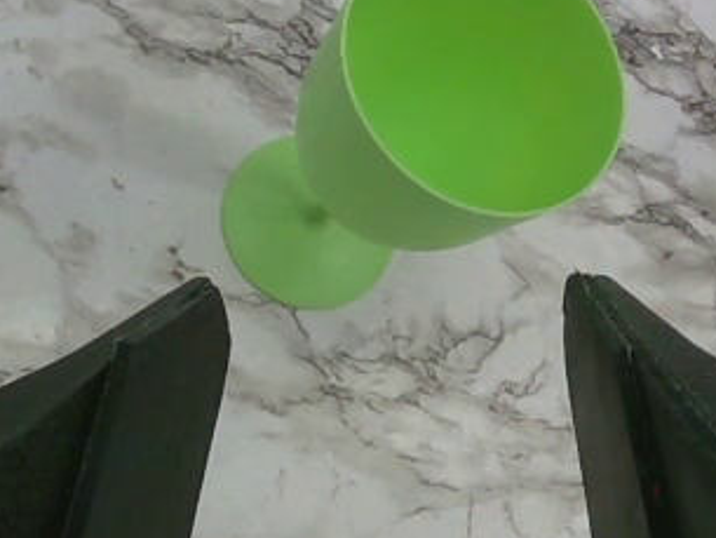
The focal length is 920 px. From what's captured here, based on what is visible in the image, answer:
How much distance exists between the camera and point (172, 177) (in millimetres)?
373

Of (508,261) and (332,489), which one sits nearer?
(332,489)

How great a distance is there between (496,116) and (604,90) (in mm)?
46

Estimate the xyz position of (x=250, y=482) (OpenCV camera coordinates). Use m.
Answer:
(-0.040, 0.080, 0.360)

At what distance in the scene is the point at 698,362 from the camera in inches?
3.97

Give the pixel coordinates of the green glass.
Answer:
[465, 88]

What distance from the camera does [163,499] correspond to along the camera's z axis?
4.69 inches

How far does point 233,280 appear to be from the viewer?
1.224 ft

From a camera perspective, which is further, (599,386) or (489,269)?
(489,269)

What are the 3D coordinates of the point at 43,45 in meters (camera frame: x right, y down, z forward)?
(-0.123, -0.088, 0.366)

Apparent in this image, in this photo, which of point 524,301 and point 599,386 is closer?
point 599,386

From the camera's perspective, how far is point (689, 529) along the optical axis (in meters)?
0.081

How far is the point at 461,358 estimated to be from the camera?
15.73 inches

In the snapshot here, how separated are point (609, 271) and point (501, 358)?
74 mm

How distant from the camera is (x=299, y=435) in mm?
370

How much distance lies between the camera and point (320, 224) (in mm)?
385

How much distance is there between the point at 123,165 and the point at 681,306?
26.9cm

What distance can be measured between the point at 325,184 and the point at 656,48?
0.927 feet
